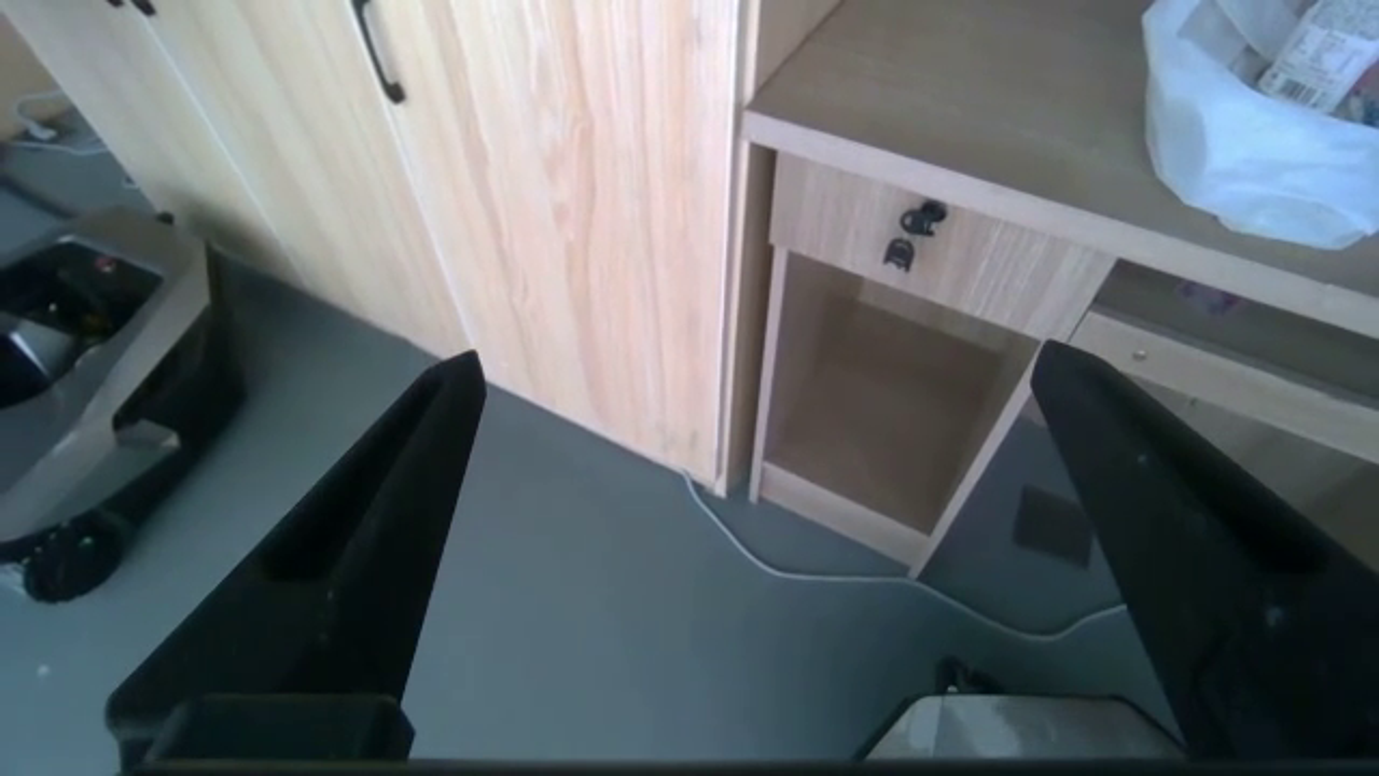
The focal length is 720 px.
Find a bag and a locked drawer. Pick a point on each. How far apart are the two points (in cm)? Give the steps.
Bag: at (1265, 162), depth ≈ 49.4 cm
Locked drawer: at (964, 259), depth ≈ 62.9 cm
Gap in the image plane ≈ 16.1 cm
Depth gap = 62.9 − 49.4 = 13.5 cm
Distance = √(gap in the image plane² + depth gap²) = √(16.1² + 13.5²) = 21.0 cm
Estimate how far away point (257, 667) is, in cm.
7.4
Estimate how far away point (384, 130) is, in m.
0.85
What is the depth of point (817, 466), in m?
1.05
